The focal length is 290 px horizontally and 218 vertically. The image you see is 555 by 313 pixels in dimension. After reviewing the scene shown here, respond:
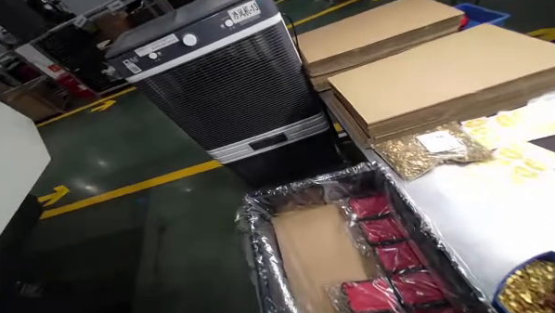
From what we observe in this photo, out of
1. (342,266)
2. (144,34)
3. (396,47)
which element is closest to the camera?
(342,266)

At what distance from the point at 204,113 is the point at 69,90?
3.986m

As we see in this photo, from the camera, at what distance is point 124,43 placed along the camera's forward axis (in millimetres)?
868

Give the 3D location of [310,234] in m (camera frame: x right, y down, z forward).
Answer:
(0.084, 0.274, 0.810)

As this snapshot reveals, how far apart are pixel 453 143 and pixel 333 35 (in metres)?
0.713

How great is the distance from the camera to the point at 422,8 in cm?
102.7

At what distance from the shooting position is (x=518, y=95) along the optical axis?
798 millimetres

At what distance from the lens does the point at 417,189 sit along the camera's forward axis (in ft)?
2.520

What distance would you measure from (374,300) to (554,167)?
0.575 meters

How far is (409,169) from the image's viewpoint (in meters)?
0.786

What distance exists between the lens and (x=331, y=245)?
0.783 m

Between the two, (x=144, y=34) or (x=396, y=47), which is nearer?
(x=144, y=34)

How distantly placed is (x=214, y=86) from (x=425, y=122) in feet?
2.320

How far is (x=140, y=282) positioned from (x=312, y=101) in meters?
1.538

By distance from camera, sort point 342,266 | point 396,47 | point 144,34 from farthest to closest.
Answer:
point 396,47 > point 144,34 > point 342,266

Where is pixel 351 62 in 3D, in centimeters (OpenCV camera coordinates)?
(24.3, -42.3, 98.1)

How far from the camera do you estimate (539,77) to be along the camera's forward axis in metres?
0.777

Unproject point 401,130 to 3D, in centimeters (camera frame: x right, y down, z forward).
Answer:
(33.5, -9.9, 83.3)

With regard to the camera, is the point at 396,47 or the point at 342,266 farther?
the point at 396,47

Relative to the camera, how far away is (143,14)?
3.183 meters

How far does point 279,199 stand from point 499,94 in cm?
66.2

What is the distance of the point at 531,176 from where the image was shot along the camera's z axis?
0.746m

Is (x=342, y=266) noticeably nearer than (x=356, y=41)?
Yes
